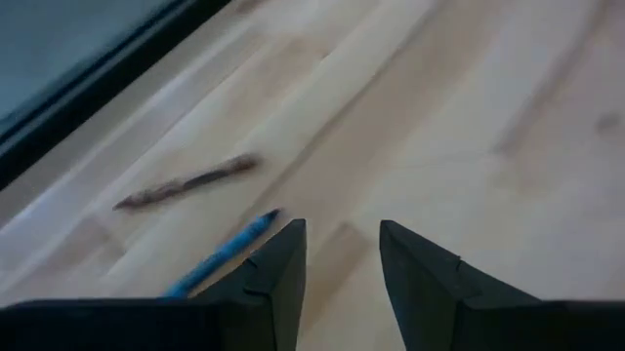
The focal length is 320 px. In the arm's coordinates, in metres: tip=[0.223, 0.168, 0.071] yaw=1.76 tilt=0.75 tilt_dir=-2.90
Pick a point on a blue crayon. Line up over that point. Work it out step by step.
Blue crayon: pixel (257, 228)
Spot straight below the gripper: (340, 264)
Error right in the picture ≈ -0.048 m
Error up in the picture ≈ 0.020 m
Picture right, in the arm's axes = (cos(yaw), sin(yaw)) = (cos(1.76), sin(1.76)) = (-0.188, 0.982)
Picture up, in the arm's axes = (-sin(yaw), cos(yaw)) = (-0.982, -0.188)
Move = error right × picture right + error up × picture up = -0.048 × (-0.188, 0.982) + 0.020 × (-0.982, -0.188) = (-0.011, -0.051) m
Goal = tip + move = (0.223, 0.168) + (-0.011, -0.051) = (0.212, 0.117) m
Length of the move = √((-0.011)² + (-0.051)²) = 0.052 m
Lined up before moving (within 0.02 m)? 0.052 ≥ 0.02, so no
